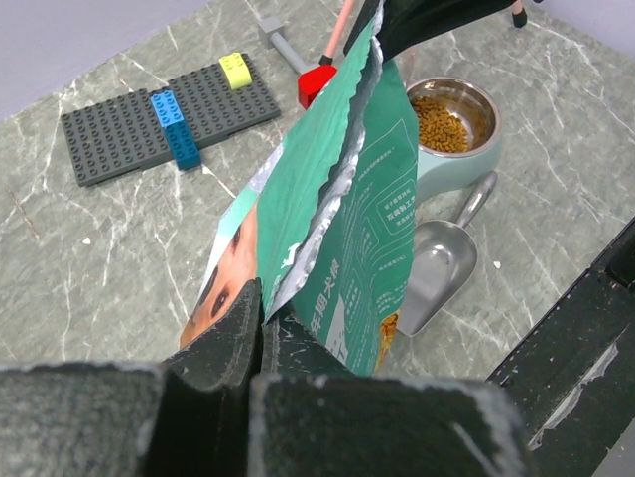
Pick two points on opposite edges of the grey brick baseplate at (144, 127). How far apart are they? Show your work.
Physical size ≈ 28.5 cm
Edges: (69, 153), (266, 87)
Size in the image = sqrt((266 - 69)^2 + (153 - 87)^2) = 208 px
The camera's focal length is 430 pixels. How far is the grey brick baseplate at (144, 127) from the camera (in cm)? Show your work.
Depth = focal length * physical size / size in the image = 430 * 28.5 / 208 = 58.9 cm
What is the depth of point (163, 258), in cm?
52.3
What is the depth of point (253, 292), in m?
0.130
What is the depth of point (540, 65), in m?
0.643
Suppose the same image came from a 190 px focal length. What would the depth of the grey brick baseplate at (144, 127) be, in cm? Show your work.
Depth = focal length * physical size / size in the image = 190 * 28.5 / 208 = 26.0 cm
